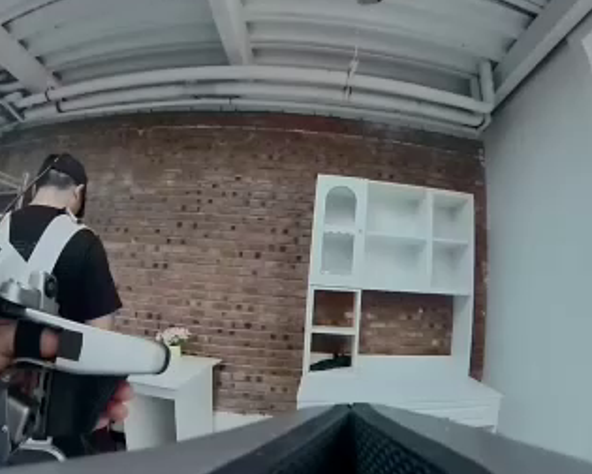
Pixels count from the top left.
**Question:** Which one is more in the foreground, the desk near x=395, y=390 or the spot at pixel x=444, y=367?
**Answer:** the desk near x=395, y=390

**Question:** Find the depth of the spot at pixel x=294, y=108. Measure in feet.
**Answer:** 6.8 feet

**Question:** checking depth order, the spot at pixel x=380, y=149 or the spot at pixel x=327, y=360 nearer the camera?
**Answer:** the spot at pixel x=327, y=360

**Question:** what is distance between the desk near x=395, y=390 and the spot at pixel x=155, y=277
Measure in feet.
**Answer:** 5.7 feet

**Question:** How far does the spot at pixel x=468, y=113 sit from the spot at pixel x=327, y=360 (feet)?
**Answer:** 6.3 feet

